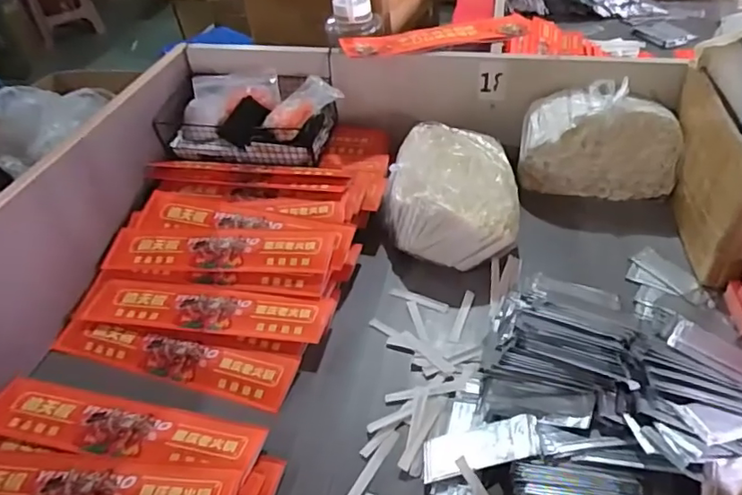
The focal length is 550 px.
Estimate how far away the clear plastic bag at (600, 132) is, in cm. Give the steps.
Opposite edges: (520, 140), (683, 140)
Physical span ≈ 27.6 cm
Span in the image = 683 - 520 = 163 px
Depth = focal length · physical span / span in the image = 550 · 27.6 / 163 = 93.1 cm
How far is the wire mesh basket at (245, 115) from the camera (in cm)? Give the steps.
Opposite edges: (183, 112), (335, 122)
Physical span ≈ 26.7 cm
Span in the image = √((335 - 183)² + (122 - 112)²) = 152 px
Depth = focal length · physical span / span in the image = 550 · 26.7 / 152 = 96.6 cm
